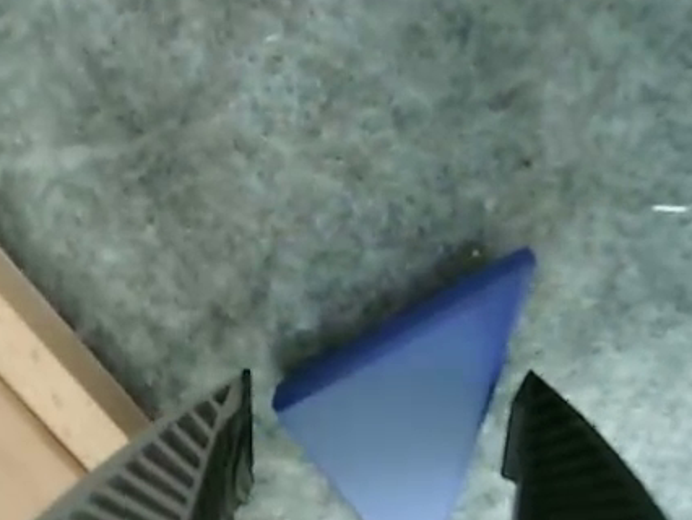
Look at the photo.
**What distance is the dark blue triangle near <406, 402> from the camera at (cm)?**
The camera is 11.5 cm from the dark blue triangle near <406, 402>.

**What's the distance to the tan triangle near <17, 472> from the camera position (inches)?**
About 4.7 in from the camera.

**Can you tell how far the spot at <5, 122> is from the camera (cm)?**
Its depth is about 10.6 cm.

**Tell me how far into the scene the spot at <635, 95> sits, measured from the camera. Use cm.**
Roughly 10.5 cm.

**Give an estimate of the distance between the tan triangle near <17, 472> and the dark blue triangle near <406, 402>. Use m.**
Roughly 0.065 m.

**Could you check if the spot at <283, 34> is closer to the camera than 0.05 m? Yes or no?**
no

